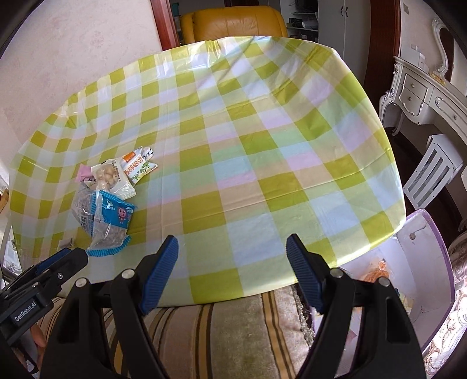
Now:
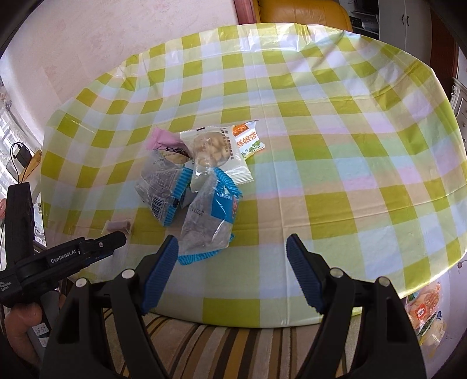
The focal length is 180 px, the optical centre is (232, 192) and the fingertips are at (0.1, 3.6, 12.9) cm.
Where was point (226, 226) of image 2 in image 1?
[113, 228]
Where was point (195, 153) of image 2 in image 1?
[96, 181]
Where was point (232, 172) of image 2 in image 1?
[120, 191]
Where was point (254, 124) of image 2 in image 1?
[140, 150]
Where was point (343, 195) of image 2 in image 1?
[215, 194]
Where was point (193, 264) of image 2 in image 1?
[104, 257]
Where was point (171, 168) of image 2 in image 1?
[88, 193]
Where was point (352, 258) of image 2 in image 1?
[220, 247]
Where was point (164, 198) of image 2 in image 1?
[86, 216]
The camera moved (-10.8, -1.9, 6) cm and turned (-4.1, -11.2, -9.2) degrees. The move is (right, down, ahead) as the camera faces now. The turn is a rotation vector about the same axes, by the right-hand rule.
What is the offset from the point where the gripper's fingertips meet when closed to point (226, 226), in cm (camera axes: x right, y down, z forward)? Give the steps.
Same point in image 1: (113, 228)
Lens distortion: too large to triangulate
Estimated depth ≈ 14.9 cm
Right of the camera = (x - centre x) × depth / focal length = (226 - 232) × 14.9 / 180 = -0.5 cm
Down from the camera = (y - centre y) × depth / focal length = (226 - 192) × 14.9 / 180 = 2.8 cm
From the fingertips = (right, down, depth) - fingertips = (-0.5, 2.8, 14.9) - (0.1, 3.6, 12.9) = (-0.6, -0.8, 2.0) cm
Is that point where the fingertips would close? no
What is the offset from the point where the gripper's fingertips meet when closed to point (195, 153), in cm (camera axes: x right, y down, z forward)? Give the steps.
Same point in image 1: (96, 181)
Lens distortion: too large to triangulate
Estimated depth ≈ 17.6 cm
Right of the camera ≈ -3.8 cm
Down from the camera ≈ -3.9 cm
From the fingertips = (right, down, depth) - fingertips = (-3.8, -3.9, 17.6) - (0.1, 3.6, 12.9) = (-3.9, -7.5, 4.7) cm
Is that point where the fingertips would close? no
